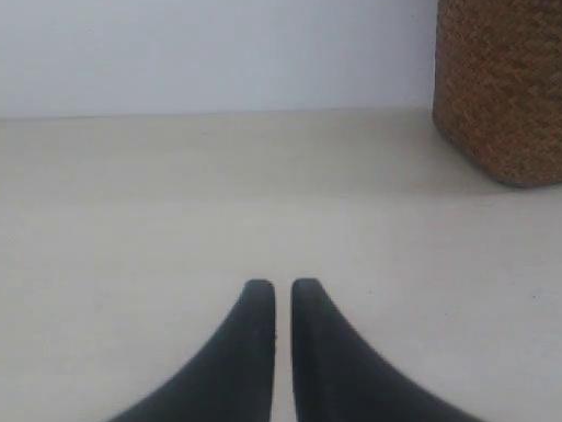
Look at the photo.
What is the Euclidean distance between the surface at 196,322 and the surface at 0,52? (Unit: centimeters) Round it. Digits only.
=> 46
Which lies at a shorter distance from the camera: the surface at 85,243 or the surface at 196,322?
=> surface at 196,322
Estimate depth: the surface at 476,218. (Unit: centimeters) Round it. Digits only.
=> 47
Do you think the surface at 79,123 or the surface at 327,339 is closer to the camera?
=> surface at 327,339
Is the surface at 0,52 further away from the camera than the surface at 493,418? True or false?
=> true
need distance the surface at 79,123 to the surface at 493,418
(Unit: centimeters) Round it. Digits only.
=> 56
